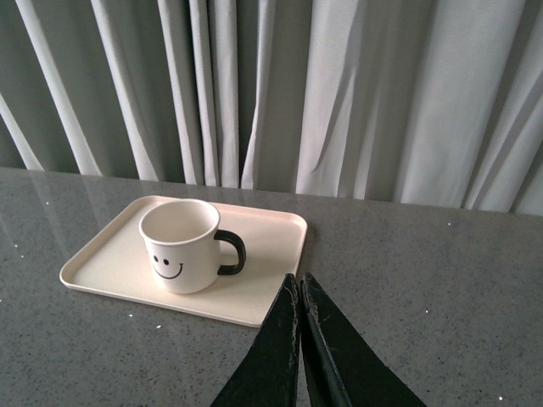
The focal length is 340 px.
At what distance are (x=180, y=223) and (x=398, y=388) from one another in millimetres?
416

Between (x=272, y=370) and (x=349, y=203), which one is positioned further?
(x=349, y=203)

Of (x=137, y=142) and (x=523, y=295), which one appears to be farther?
(x=137, y=142)

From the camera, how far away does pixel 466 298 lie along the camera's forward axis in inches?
16.29

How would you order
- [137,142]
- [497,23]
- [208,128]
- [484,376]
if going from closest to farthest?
[484,376] → [497,23] → [208,128] → [137,142]

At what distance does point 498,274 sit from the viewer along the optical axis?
17.76 inches

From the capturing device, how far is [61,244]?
0.508m

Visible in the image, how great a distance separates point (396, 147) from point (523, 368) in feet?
1.169

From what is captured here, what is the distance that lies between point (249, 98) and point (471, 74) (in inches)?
12.77

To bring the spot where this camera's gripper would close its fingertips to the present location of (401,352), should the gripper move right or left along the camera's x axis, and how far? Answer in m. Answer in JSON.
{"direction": "right", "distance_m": 0.128}

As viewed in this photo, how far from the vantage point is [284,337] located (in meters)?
0.071

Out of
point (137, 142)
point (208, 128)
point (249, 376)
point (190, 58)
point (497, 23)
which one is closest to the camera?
point (249, 376)

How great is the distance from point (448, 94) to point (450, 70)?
0.032m

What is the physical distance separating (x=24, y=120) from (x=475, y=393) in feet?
2.743

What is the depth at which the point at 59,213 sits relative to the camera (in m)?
0.584

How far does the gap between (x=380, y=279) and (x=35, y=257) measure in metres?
0.487

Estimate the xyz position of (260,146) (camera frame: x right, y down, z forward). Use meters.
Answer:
(-0.019, -0.108, 0.597)

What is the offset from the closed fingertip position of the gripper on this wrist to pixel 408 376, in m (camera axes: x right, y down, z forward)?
(0.126, 0.144, 0.229)

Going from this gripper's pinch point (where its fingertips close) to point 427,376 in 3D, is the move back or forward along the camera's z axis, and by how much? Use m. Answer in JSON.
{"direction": "forward", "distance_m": 0.229}

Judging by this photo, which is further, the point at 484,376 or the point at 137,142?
the point at 137,142

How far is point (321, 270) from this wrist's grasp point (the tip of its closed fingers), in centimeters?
37.0

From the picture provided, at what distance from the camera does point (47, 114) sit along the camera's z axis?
2.210 feet

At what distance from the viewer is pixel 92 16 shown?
1.794 feet

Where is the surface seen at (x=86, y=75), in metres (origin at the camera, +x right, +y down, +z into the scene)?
(-0.335, -0.241, 0.607)

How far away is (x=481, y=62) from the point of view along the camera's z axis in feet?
1.435

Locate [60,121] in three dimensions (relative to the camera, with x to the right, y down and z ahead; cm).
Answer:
(-42.8, -17.4, 67.9)

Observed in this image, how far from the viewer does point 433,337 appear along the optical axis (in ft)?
1.206
